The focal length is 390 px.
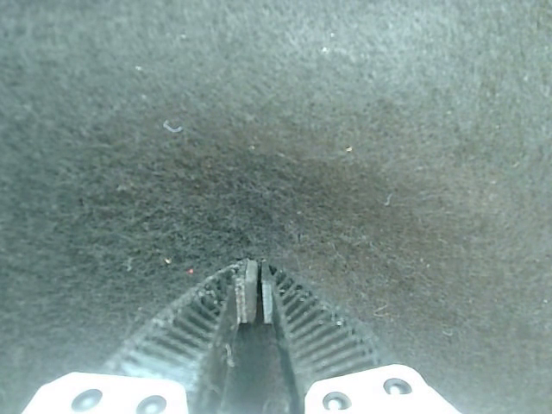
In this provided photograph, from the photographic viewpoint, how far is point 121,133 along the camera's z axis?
0.417 feet

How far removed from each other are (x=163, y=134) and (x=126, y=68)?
0.023 m

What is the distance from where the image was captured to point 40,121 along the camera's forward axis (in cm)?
12.4

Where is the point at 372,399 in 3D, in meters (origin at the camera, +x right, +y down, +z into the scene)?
(0.022, 0.044, 0.088)

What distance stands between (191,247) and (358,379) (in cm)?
6.7

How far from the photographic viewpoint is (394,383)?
0.092 meters

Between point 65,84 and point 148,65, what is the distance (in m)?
0.027

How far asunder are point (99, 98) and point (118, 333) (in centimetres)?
7.6

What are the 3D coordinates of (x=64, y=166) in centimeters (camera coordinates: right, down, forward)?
(-6.7, -1.1, 12.6)

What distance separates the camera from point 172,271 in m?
0.131

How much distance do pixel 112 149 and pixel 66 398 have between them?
74 mm

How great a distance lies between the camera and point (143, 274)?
13.0cm

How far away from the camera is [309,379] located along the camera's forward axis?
0.098 meters

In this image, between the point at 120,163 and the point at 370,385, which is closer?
the point at 370,385

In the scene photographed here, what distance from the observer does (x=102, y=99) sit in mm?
125

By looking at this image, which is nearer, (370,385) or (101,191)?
(370,385)

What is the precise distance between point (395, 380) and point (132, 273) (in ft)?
0.281

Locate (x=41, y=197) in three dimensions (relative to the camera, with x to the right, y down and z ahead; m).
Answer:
(-0.074, -0.001, 0.126)

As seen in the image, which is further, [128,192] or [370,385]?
[128,192]

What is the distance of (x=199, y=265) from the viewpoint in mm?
132

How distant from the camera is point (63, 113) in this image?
124mm
